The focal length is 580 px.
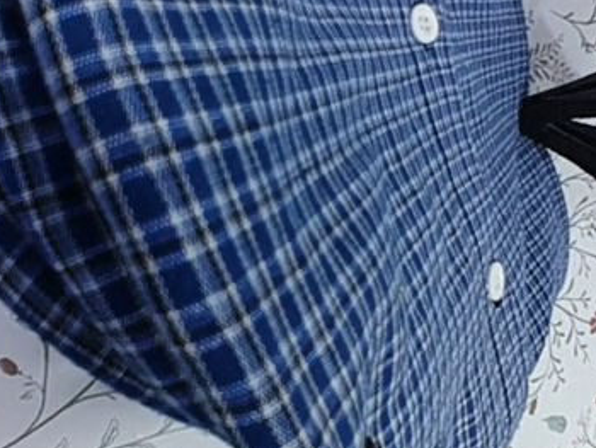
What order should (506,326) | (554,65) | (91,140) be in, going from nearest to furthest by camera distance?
(91,140), (506,326), (554,65)

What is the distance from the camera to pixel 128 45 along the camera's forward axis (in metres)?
0.070

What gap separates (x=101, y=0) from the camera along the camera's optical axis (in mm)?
67

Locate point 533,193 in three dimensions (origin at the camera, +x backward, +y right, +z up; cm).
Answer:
(-28.9, 12.4, 1.5)

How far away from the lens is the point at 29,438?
19.8 centimetres

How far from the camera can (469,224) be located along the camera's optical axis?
0.224 m

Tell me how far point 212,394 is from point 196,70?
45mm

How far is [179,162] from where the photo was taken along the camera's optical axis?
7.3 centimetres

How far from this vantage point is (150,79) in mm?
72

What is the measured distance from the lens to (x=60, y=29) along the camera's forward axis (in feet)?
0.207

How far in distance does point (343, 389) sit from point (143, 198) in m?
0.043

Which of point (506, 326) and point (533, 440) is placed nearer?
point (506, 326)

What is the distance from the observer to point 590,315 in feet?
1.153

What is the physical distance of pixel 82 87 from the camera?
65 mm

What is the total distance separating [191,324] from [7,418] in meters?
0.170

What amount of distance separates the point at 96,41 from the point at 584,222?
1.136 ft

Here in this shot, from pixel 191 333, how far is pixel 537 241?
258 millimetres

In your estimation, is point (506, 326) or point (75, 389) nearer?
point (75, 389)

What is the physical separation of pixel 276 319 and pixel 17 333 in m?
0.154

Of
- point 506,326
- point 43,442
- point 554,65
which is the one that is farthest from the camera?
point 554,65

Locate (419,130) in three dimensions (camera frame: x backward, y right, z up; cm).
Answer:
(-19.5, 4.2, 3.2)

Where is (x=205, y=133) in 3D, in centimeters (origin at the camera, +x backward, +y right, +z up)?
(-7.9, -1.3, 1.2)

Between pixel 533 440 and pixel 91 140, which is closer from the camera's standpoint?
pixel 91 140
